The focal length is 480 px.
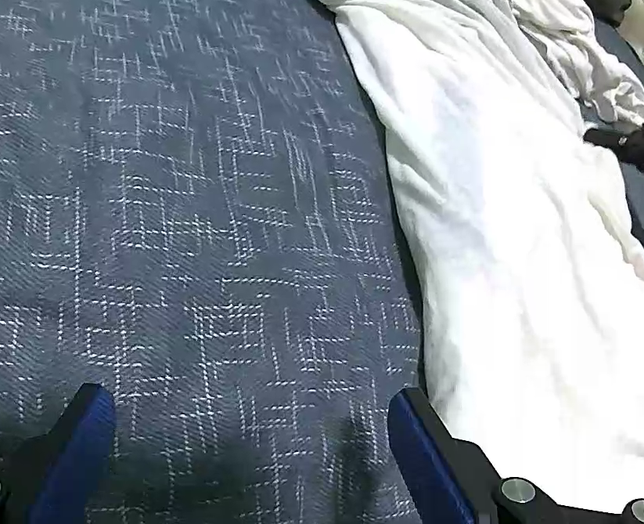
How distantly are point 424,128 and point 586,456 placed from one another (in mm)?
160

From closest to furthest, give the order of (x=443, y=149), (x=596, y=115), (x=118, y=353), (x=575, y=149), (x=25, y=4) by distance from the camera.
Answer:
(x=118, y=353) → (x=25, y=4) → (x=443, y=149) → (x=575, y=149) → (x=596, y=115)

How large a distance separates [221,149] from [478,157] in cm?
11.6

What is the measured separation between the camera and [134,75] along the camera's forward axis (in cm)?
15.5

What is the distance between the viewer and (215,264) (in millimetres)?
142

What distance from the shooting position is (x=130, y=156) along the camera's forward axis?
14.0cm

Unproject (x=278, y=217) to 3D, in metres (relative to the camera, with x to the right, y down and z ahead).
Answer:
(-0.015, -0.015, 0.166)

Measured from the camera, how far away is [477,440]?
0.500 feet

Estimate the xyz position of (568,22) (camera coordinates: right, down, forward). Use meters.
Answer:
(0.272, -0.248, 0.420)

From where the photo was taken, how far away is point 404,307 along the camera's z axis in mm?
175

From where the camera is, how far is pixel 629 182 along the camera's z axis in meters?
0.42

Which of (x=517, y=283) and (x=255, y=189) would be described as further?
(x=517, y=283)

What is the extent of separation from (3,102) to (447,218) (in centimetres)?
16.5

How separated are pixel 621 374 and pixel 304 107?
20.2 cm

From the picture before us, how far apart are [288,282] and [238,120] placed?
0.06 metres

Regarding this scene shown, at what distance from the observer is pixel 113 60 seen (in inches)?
6.01

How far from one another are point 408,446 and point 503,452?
72 millimetres

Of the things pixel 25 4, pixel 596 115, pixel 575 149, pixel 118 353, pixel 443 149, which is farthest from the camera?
pixel 596 115

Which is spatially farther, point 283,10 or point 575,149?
point 575,149

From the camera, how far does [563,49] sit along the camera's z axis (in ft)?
1.44

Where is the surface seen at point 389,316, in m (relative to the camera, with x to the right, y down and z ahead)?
(0.024, 0.019, 0.170)

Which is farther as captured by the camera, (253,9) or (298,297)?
(253,9)

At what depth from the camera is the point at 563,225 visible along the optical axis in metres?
0.23
